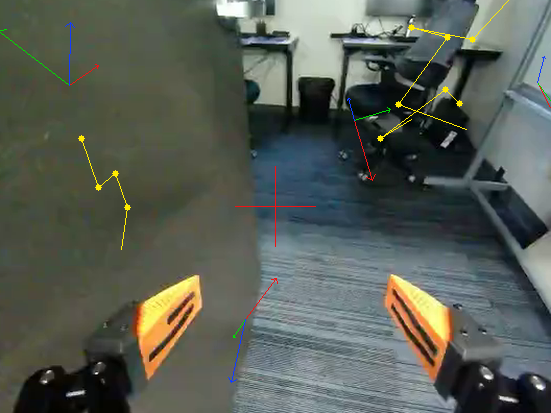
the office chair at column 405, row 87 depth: 67.7 inches.
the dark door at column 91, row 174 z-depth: 9.3 inches.
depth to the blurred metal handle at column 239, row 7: 18.6 inches.
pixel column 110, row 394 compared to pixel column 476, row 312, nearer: Pixel column 110, row 394.
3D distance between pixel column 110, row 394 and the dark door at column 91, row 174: 8.0 inches.
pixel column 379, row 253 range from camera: 49.7 inches.
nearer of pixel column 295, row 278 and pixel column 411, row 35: Pixel column 295, row 278.
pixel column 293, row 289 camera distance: 44.1 inches.
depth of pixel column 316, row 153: 85.9 inches.
